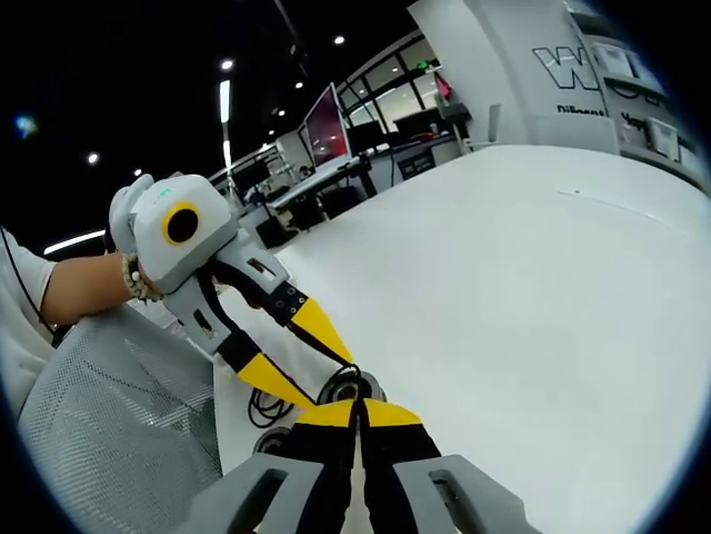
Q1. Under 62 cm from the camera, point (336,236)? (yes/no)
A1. Yes.

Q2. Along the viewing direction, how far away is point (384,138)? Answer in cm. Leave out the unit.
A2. 222.9

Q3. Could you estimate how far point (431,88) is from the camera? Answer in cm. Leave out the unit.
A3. 226.3

